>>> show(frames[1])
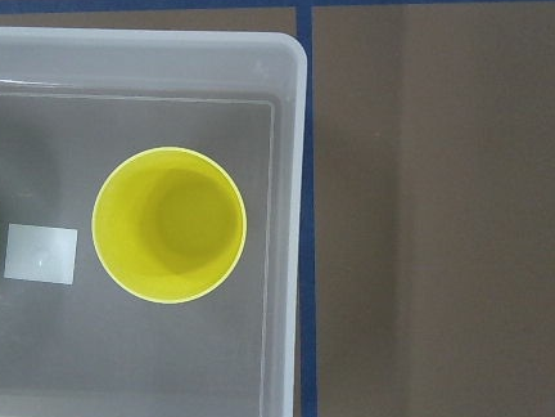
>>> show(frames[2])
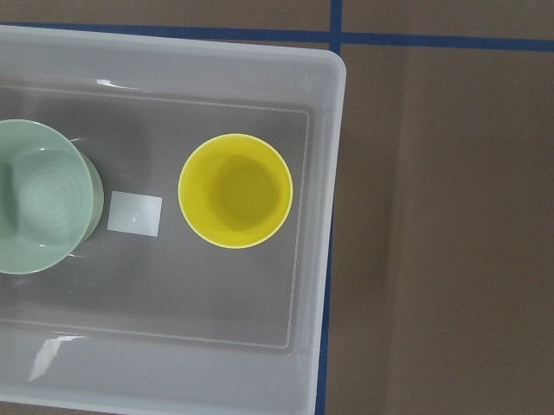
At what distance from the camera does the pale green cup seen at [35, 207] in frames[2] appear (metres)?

0.353 m

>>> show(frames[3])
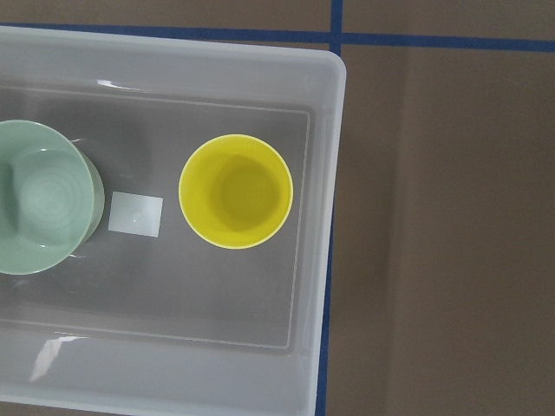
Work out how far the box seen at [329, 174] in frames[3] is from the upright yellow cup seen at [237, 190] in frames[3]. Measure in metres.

0.118 m

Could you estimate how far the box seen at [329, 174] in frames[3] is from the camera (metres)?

0.252 m

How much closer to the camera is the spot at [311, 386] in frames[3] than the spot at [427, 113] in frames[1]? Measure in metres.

0.118 m

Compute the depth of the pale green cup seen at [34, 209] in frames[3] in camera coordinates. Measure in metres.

0.354 m

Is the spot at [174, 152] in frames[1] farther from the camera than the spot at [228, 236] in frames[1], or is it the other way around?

the spot at [228, 236] in frames[1]

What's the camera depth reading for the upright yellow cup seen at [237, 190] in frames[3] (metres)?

0.348 m

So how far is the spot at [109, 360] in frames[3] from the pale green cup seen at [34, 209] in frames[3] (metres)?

0.147 m

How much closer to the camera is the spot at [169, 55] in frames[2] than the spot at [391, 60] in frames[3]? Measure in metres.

0.079 m

